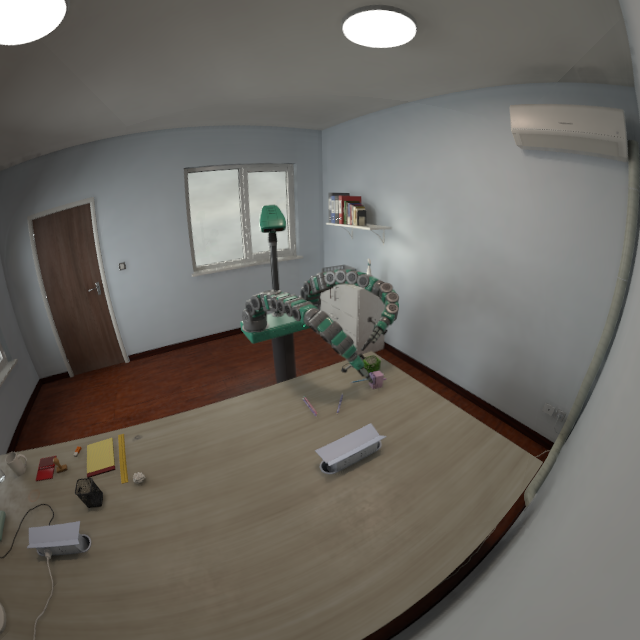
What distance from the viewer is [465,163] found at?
72.65 inches

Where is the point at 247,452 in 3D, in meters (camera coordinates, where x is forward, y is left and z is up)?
(1.048, 0.293, -0.536)

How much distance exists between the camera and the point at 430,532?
0.690m

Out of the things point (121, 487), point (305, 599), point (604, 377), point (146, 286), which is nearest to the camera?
point (305, 599)

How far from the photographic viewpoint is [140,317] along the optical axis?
2.988 m

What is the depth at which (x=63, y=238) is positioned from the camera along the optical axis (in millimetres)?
2178

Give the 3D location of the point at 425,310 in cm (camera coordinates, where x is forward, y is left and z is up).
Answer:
(265.5, -102.6, 9.2)

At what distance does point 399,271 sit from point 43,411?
4.250 meters

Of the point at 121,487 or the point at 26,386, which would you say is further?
the point at 26,386

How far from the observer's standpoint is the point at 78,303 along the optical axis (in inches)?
98.41

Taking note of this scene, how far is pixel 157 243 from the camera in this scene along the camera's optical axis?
282.9 centimetres

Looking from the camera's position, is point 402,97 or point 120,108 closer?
point 120,108

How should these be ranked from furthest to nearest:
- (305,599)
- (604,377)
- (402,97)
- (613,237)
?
(402,97) → (613,237) → (604,377) → (305,599)

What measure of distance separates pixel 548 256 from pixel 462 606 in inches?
78.74

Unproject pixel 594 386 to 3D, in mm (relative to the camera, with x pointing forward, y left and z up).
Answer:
(1293, -1903, -461)

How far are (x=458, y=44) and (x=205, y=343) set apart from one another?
12.843 feet

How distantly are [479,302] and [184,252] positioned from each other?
3.117m

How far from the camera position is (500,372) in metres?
2.027

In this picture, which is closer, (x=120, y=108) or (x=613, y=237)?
(x=613, y=237)

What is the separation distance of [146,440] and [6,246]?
3.172 meters

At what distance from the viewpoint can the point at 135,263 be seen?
2.762 meters

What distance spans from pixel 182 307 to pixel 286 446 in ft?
8.999

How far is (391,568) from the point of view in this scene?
0.594 meters
